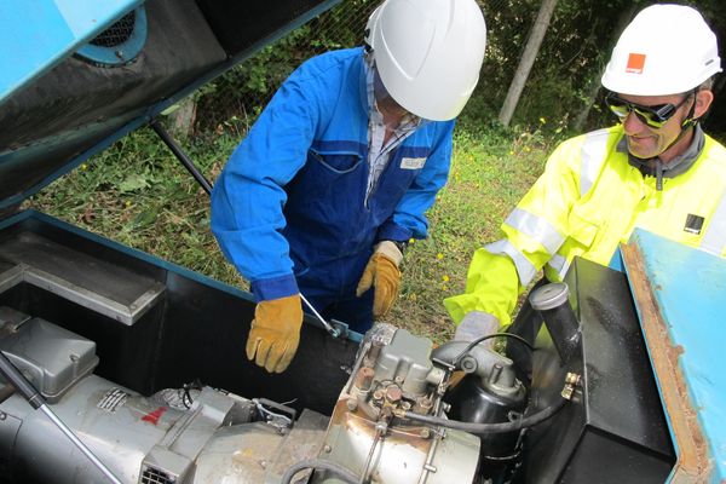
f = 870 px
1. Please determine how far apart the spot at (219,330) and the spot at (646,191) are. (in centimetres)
About 103.7 centimetres
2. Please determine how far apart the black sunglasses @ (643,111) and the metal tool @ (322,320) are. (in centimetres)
About 85.3 centimetres
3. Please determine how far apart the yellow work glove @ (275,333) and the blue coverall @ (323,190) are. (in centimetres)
About 41.0 centimetres
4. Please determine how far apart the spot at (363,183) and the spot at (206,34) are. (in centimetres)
About 49.2 centimetres
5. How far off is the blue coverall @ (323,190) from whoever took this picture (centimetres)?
About 205.9 centimetres
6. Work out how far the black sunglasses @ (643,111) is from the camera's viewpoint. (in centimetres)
About 194.3 centimetres
